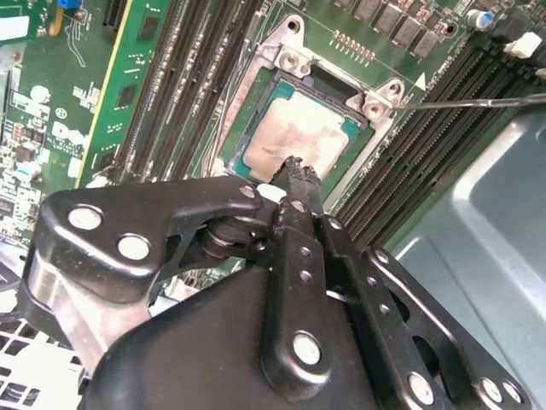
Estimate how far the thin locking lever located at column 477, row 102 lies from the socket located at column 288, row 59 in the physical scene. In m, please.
0.077 meters.

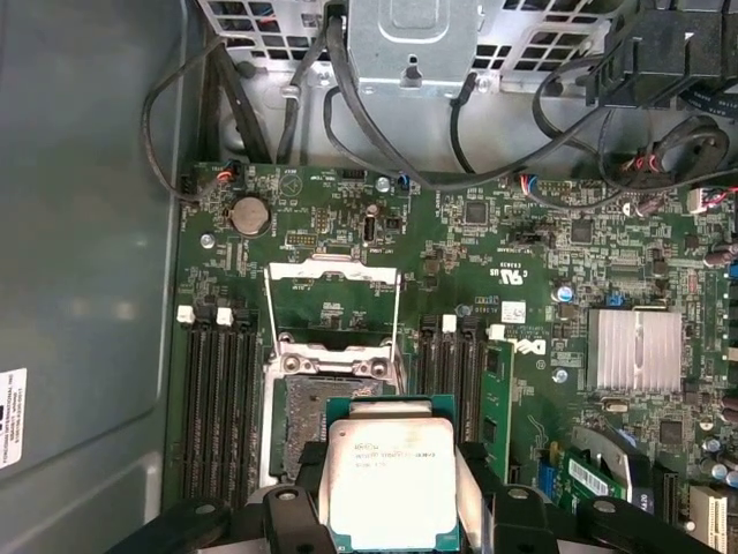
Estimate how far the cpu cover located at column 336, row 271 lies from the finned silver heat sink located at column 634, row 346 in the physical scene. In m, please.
0.160 meters.

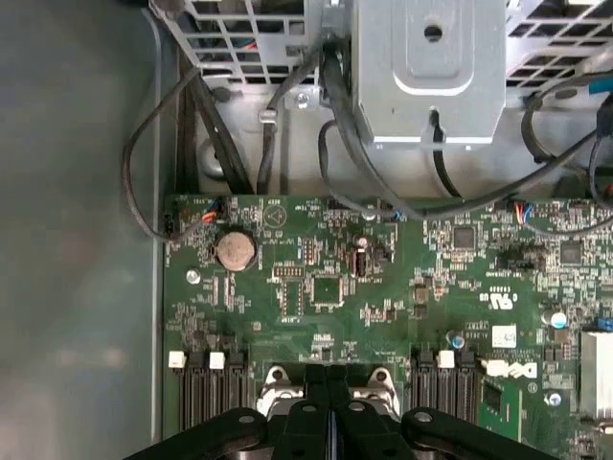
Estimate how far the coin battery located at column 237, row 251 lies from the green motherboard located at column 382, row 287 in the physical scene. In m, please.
0.080 meters.

